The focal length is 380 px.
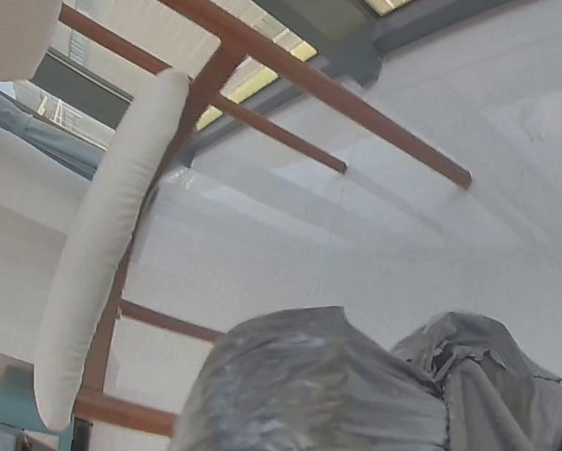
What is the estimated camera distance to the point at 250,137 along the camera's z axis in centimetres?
143.2

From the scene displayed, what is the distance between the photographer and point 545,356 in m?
0.350

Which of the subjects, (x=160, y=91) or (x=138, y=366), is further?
(x=138, y=366)

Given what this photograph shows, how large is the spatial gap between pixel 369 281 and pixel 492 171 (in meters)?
0.282

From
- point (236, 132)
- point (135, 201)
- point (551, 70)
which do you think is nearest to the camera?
point (135, 201)

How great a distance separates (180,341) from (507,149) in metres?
1.203

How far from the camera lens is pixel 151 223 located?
2.366 m

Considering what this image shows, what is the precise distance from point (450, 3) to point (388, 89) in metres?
0.240

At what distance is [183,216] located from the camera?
5.950 ft

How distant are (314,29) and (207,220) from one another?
35.12 inches

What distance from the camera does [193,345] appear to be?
1.238 m

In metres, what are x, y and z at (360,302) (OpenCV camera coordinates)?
(0.131, 0.135, 0.650)

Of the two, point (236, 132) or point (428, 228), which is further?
point (236, 132)

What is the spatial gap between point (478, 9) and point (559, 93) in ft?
0.968

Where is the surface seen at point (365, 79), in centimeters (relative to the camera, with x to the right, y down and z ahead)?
(18.7, -34.8, 85.4)

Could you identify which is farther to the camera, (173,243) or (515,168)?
(173,243)

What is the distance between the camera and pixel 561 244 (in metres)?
0.366

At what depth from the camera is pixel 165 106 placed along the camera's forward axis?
0.355 metres

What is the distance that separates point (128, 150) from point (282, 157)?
812mm

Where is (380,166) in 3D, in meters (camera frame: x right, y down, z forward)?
(0.192, -0.114, 0.724)

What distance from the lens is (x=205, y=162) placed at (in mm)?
1833

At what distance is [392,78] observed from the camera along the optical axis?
79.5 cm

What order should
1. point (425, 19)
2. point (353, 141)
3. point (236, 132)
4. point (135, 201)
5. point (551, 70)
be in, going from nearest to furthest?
point (135, 201)
point (551, 70)
point (425, 19)
point (353, 141)
point (236, 132)
